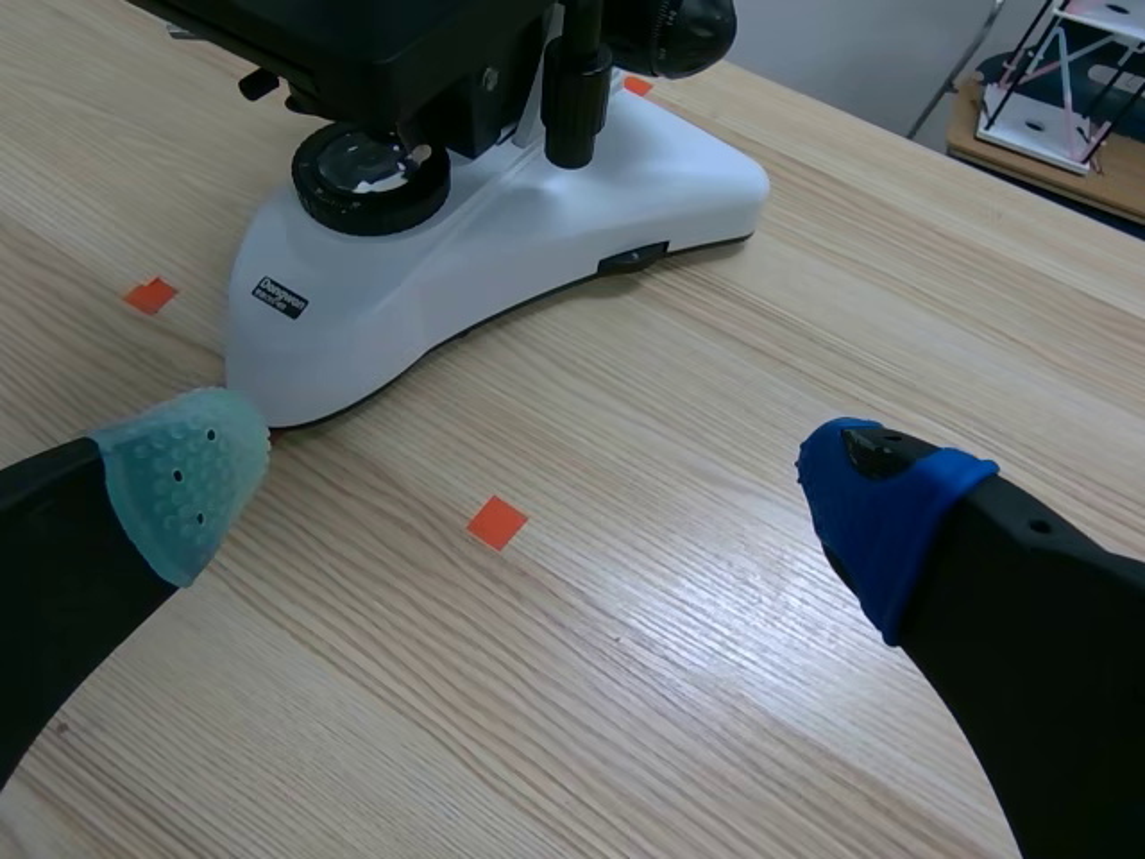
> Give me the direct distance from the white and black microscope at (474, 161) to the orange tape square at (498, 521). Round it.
16 centimetres.
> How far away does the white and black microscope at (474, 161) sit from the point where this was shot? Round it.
31 centimetres.
